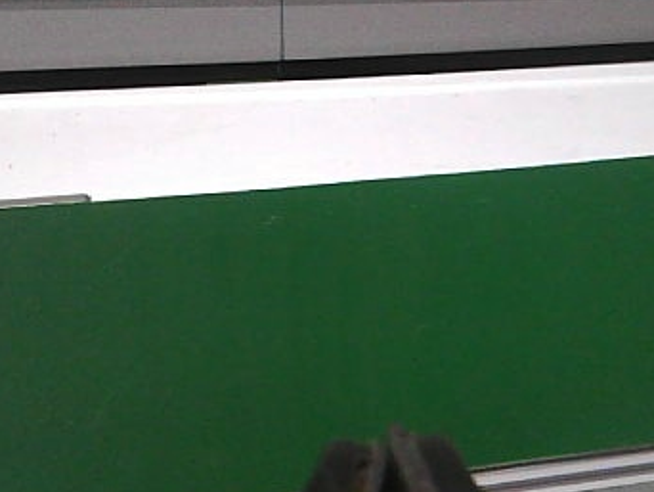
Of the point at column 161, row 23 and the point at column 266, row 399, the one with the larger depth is the point at column 161, row 23.
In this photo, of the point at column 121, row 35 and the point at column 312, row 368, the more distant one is the point at column 121, row 35.
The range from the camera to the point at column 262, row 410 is 32cm.
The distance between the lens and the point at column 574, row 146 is 54cm.
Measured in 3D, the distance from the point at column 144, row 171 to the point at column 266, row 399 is 23cm.
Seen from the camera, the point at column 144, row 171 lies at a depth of 52cm.
